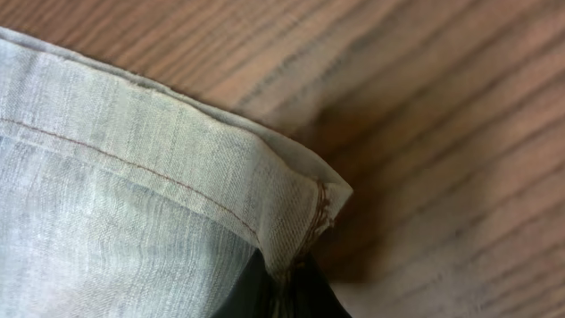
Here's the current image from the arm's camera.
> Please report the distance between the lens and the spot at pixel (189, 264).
102 mm.
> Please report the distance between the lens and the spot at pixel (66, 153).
104 mm.
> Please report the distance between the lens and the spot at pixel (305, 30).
86 mm.
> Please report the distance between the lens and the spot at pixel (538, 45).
77 mm.
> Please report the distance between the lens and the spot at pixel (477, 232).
86 mm.
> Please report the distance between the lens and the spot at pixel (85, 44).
97 mm.
